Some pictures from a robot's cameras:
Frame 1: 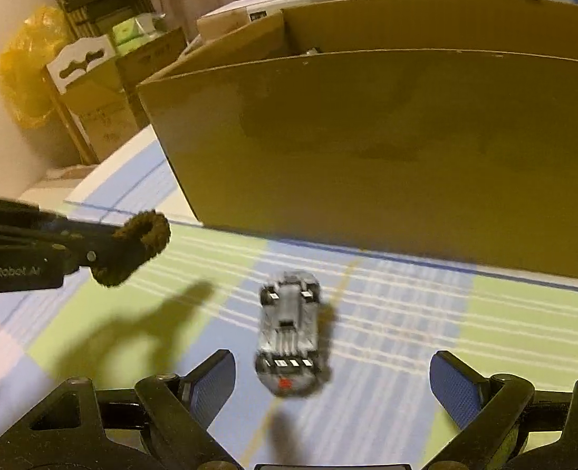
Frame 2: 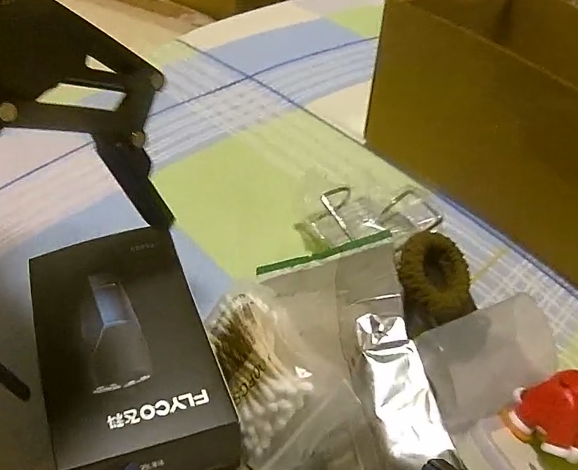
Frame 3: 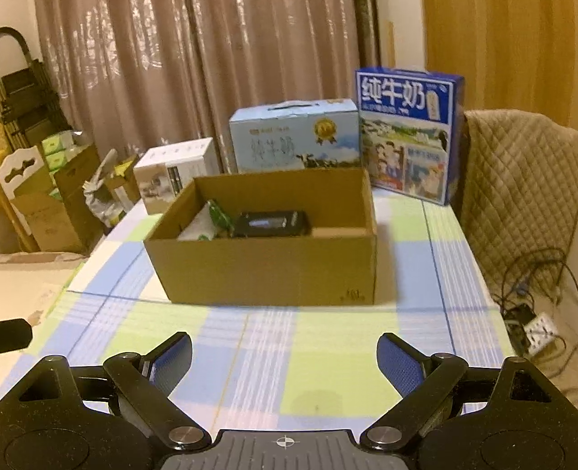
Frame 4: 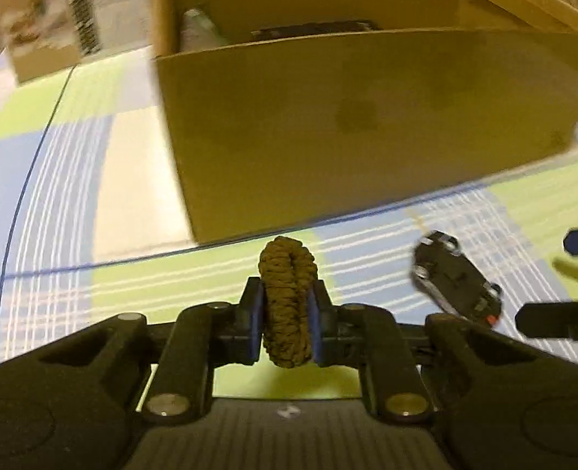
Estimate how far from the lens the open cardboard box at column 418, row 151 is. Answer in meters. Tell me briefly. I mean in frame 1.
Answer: About 0.189 m from the camera.
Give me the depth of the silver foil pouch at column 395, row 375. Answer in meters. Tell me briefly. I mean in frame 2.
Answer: Looks like 0.211 m.
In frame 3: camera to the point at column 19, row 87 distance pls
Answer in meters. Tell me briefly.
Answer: 1.360 m, roughly.
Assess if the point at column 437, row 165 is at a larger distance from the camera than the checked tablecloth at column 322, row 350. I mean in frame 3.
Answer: Yes.
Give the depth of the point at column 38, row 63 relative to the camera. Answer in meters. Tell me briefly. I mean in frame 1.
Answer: Close to 1.173 m.
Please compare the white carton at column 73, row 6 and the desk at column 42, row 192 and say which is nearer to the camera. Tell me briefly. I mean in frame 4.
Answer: The nearer one is the desk.
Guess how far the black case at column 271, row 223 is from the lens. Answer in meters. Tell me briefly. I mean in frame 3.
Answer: I'd estimate 0.628 m.
